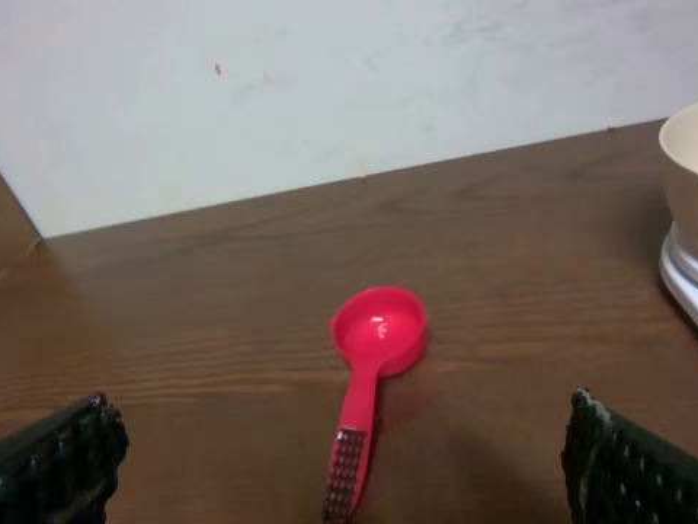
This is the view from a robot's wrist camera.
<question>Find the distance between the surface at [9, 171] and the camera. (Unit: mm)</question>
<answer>631 mm</answer>
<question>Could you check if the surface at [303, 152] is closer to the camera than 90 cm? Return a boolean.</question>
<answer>true</answer>
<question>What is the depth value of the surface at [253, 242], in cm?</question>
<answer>51.2 cm</answer>
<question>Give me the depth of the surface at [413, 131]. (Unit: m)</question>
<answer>0.574 m</answer>
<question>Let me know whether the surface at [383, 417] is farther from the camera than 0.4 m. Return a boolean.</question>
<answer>false</answer>
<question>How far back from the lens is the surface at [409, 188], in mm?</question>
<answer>534 mm</answer>
